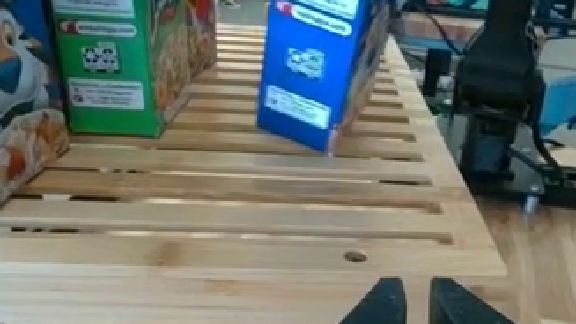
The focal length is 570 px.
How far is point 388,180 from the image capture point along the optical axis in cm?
26.6

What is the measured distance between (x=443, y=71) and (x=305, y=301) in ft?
4.765

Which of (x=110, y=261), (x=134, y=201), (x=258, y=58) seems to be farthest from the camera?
(x=258, y=58)

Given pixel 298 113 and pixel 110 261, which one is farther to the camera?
pixel 298 113

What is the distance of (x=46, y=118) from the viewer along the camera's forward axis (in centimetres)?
25.9

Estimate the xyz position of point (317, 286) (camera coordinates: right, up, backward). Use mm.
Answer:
(11, -44, -199)

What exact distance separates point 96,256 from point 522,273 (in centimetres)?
39.1

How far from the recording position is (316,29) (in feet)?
0.847

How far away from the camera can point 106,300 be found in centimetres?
20.6

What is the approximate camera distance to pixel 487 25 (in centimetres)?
53.0

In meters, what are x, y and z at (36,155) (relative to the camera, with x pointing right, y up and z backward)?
(-0.101, 0.002, -0.250)

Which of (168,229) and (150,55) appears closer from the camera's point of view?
(168,229)

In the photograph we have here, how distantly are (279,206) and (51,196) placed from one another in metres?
0.090

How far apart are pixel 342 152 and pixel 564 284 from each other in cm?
29.5

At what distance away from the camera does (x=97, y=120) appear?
293mm

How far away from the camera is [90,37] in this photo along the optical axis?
27.6 centimetres

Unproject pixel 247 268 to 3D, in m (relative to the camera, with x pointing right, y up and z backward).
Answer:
(-0.014, -0.038, -0.203)

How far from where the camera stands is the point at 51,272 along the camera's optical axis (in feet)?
0.664

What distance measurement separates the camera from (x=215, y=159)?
28.1cm

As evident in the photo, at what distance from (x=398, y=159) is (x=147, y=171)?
12.0 cm

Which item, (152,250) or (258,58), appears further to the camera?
(258,58)

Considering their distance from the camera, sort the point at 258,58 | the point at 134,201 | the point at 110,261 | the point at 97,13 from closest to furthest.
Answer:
the point at 110,261 < the point at 134,201 < the point at 97,13 < the point at 258,58

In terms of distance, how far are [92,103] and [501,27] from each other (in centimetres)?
38.8
